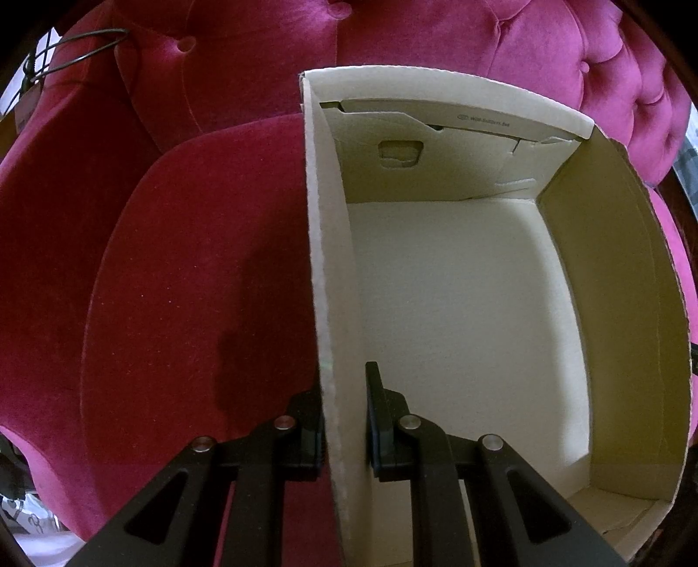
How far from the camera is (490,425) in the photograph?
0.15 m

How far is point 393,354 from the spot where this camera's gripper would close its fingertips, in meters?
0.05

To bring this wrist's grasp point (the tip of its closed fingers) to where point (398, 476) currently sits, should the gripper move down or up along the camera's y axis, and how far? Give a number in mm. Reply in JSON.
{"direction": "down", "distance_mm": 19}

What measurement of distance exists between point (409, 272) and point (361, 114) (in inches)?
4.39

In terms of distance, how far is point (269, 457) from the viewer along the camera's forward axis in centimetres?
6.2

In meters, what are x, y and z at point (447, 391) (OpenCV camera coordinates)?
(0.069, 0.061, 0.162)

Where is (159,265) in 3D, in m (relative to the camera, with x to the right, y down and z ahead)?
(-0.167, -0.032, 0.201)

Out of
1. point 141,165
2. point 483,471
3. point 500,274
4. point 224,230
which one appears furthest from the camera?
point 141,165

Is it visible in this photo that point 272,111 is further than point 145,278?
Yes

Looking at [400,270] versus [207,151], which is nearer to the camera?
[400,270]

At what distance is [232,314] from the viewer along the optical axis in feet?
0.60

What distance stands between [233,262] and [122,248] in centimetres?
15.4

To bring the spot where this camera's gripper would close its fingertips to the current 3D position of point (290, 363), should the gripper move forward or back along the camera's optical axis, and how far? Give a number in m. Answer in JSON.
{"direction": "forward", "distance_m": 0.038}

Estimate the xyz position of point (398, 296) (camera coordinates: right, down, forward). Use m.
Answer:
(0.038, -0.002, 0.183)

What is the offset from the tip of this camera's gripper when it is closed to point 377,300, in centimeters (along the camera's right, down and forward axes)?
(2.3, -3.4, 5.2)

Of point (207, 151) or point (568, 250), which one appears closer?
point (568, 250)

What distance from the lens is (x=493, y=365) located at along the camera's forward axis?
0.17 m

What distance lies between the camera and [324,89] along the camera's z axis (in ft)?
0.35

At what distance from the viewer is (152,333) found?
17.9 centimetres

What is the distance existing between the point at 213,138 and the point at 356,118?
253mm

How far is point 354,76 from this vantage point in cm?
10.2

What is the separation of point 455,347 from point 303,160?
0.22m

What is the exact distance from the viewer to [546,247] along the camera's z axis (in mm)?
191

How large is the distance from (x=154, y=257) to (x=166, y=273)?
29 millimetres

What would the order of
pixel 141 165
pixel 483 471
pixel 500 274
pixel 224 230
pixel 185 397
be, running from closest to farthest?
1. pixel 483 471
2. pixel 185 397
3. pixel 500 274
4. pixel 224 230
5. pixel 141 165

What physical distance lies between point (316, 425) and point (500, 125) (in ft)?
0.65

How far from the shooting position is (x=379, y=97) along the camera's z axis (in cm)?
11.5
